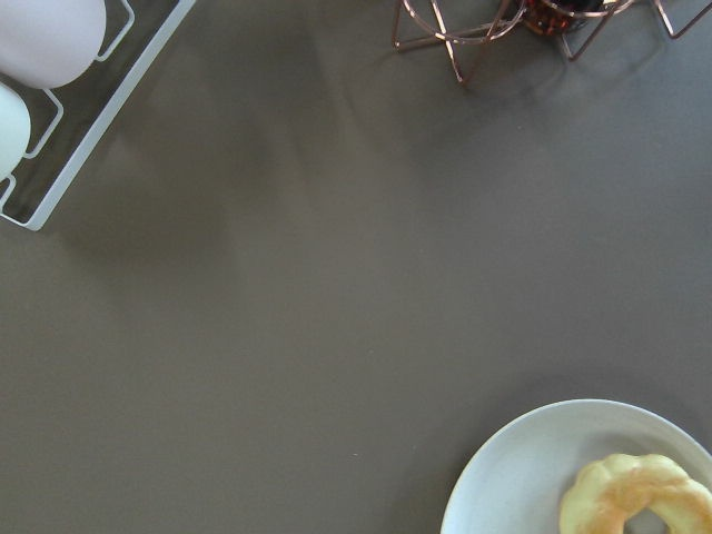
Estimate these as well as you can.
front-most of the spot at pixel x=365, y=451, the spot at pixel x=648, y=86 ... The spot at pixel x=365, y=451
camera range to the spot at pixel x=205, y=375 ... 310 mm
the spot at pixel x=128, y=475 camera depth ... 299 mm
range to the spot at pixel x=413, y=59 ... 355 mm
